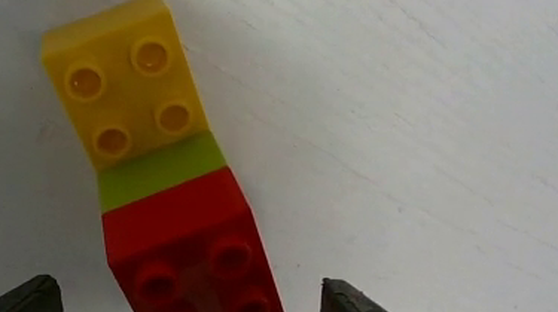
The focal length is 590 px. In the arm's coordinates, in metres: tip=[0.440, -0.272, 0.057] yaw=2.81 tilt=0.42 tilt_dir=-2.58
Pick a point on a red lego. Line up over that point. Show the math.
Red lego: pixel (185, 248)
Where the gripper would land: (188, 290)
Gap right in the image ≈ -0.003 m
Gap up in the image ≈ 0.025 m
Image right, in the arm's axes = (cos(yaw), sin(yaw)) = (cos(2.81), sin(2.81)) = (-0.946, 0.326)
Image up, in the arm's axes = (-sin(yaw), cos(yaw)) = (-0.326, -0.946)
Move = gap right × image right + gap up × image up = -0.003 × (-0.946, 0.326) + 0.025 × (-0.326, -0.946) = (-0.005, -0.025) m
New position = tip + move = (0.440, -0.272) + (-0.005, -0.025) = (0.435, -0.297) m
Distance to move = √((-0.005)² + (-0.025)²) = 0.025 m
Lined up before moving (within 0.02 m)? 0.025 ≥ 0.02, so no
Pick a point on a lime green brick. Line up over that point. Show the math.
Lime green brick: pixel (188, 159)
Where the gripper would land: (188, 290)
Gap right in the image ≈ 0.004 m
Gap up in the image ≈ 0.032 m
Image right, in the arm's axes = (cos(yaw), sin(yaw)) = (cos(2.81), sin(2.81)) = (-0.946, 0.326)
Image up, in the arm's axes = (-sin(yaw), cos(yaw)) = (-0.326, -0.946)
Move = gap right × image right + gap up × image up = 0.004 × (-0.946, 0.326) + 0.032 × (-0.326, -0.946) = (-0.014, -0.029) m
New position = tip + move = (0.440, -0.272) + (-0.014, -0.029) = (0.426, -0.301) m
Distance to move = √((-0.014)² + (-0.029)²) = 0.032 m
Lined up before moving (within 0.02 m)? 0.032 ≥ 0.02, so no
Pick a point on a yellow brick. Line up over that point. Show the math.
Yellow brick: pixel (116, 64)
Where the gripper would land: (188, 290)
Gap right in the image ≈ -0.011 m
Gap up in the image ≈ 0.053 m
Image right, in the arm's axes = (cos(yaw), sin(yaw)) = (cos(2.81), sin(2.81)) = (-0.946, 0.326)
Image up, in the arm's axes = (-sin(yaw), cos(yaw)) = (-0.326, -0.946)
Move = gap right × image right + gap up × image up = -0.011 × (-0.946, 0.326) + 0.053 × (-0.326, -0.946) = (-0.007, -0.054) m
New position = tip + move = (0.440, -0.272) + (-0.007, -0.054) = (0.433, -0.326) m
Distance to move = √((-0.007)² + (-0.054)²) = 0.054 m
Lined up before moving (within 0.02 m)? 0.054 ≥ 0.02, so no
